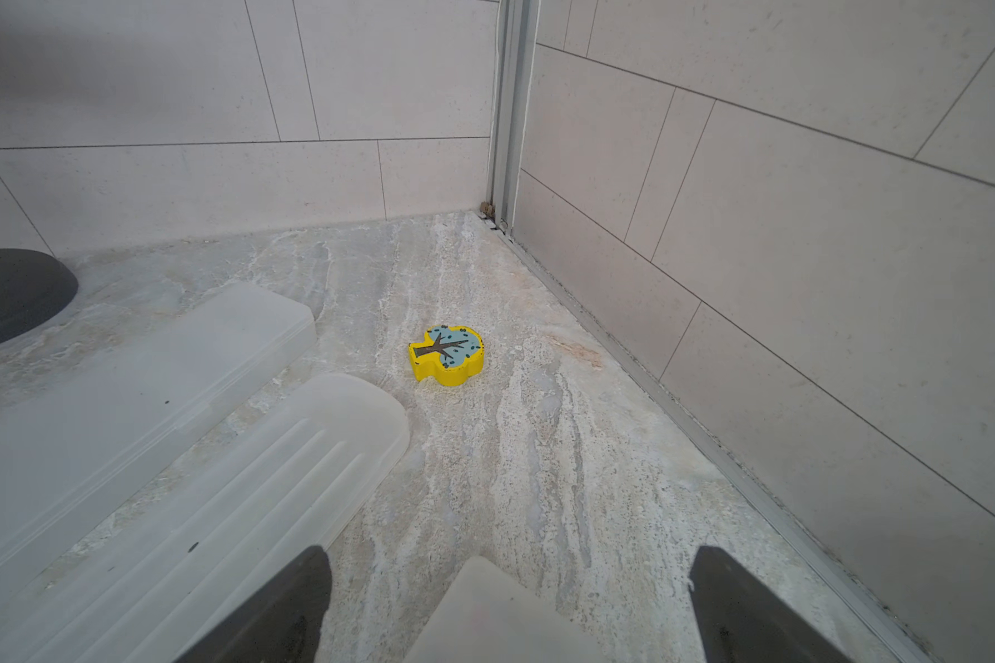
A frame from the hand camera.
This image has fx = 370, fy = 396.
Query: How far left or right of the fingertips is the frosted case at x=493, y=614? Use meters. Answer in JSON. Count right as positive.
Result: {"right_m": -0.010}
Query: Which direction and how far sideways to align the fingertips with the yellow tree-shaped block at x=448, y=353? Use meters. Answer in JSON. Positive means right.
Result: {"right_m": -0.049}
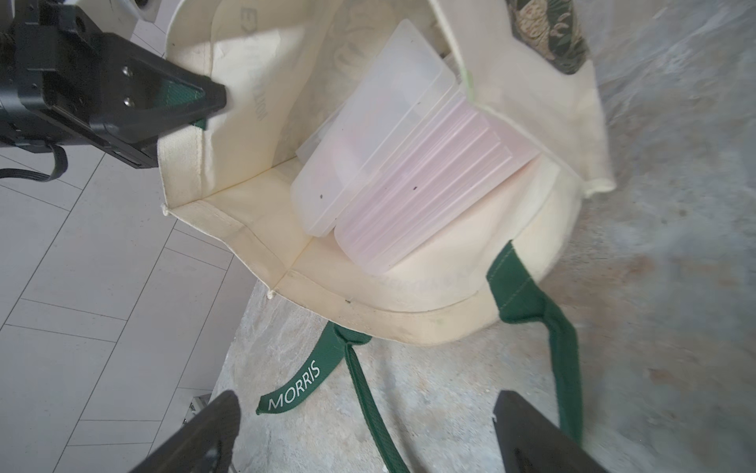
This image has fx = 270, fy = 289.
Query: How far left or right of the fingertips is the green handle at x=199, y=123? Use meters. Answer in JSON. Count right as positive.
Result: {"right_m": -0.140}
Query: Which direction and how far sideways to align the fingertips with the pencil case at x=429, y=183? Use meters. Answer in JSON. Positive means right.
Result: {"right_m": 0.052}
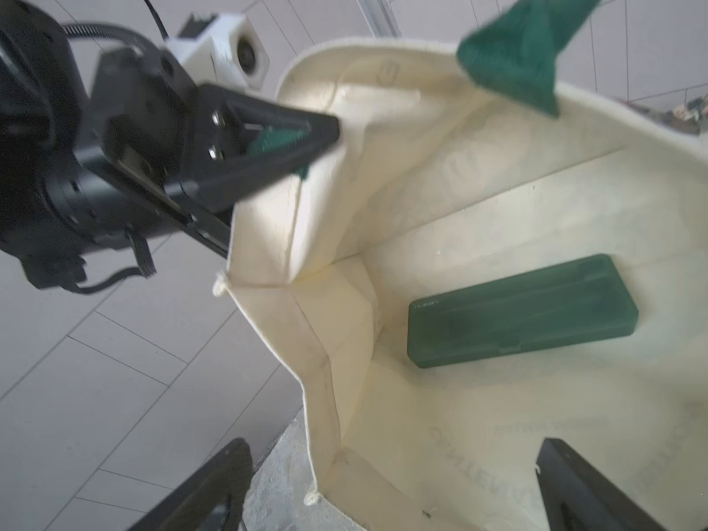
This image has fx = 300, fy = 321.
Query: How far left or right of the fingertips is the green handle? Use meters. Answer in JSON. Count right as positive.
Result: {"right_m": -0.067}
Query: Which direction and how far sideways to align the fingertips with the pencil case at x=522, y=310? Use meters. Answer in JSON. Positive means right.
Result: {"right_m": 0.104}
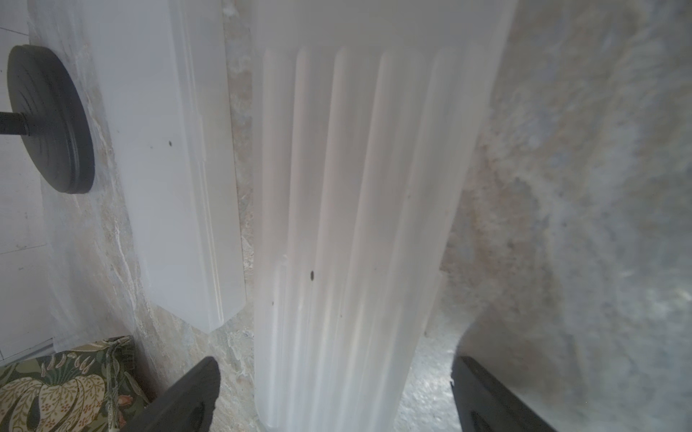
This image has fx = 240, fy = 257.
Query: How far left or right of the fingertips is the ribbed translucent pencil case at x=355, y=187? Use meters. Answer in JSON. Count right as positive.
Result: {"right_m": 0.007}
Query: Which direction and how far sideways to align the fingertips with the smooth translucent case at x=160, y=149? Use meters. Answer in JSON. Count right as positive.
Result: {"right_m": -0.097}
